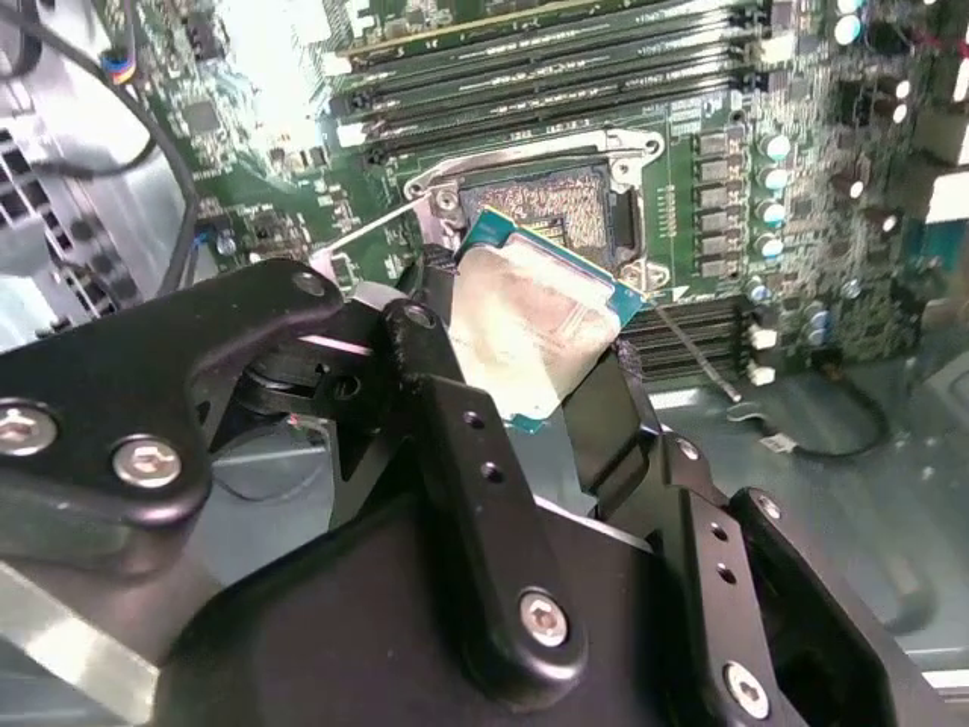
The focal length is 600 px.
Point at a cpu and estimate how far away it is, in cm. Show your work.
Position in the image: (530, 324)
Opposite edges: (454, 273), (591, 369)
Size in the image = √((591 - 454)² + (369 - 273)²) = 167 px
Actual size ≈ 4.2 cm
Distance = focal length × actual size / size in the image = 600 × 4.2 / 167 = 15.1 cm
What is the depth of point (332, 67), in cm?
21.4
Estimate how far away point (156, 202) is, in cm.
26.5
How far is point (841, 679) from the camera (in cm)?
8.6
